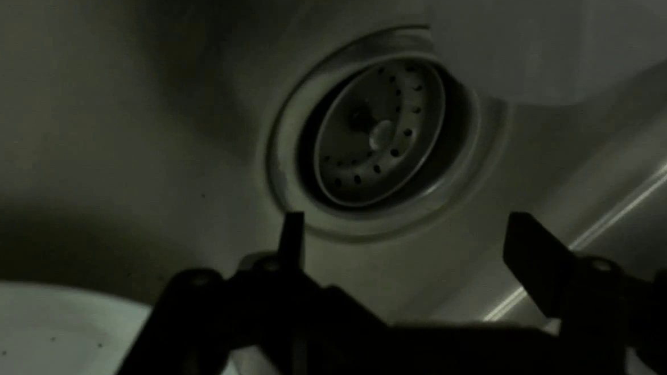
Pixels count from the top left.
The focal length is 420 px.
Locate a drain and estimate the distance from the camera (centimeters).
<363, 223>, 22 cm
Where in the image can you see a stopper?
<381, 136>
